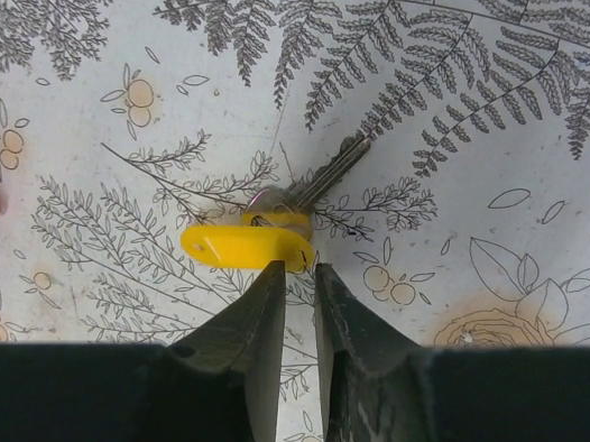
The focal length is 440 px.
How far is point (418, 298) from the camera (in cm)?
14.9
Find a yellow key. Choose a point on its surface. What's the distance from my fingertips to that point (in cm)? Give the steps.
Where the fingertips would meet: at (299, 274), depth ≈ 14.9 cm
Yellow key: at (223, 247), depth ≈ 14.9 cm
Forward = object depth - fingertip depth = 14.9 - 14.9 = 0.0 cm
Right of the fingertips ≈ -2.6 cm
Down from the fingertips ≈ -0.9 cm
Distance = √(forward² + right² + down²) = √(0.0² + (-2.6)² + (-0.9)²) = 2.8 cm
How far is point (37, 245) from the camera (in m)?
0.18
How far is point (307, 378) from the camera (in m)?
0.17
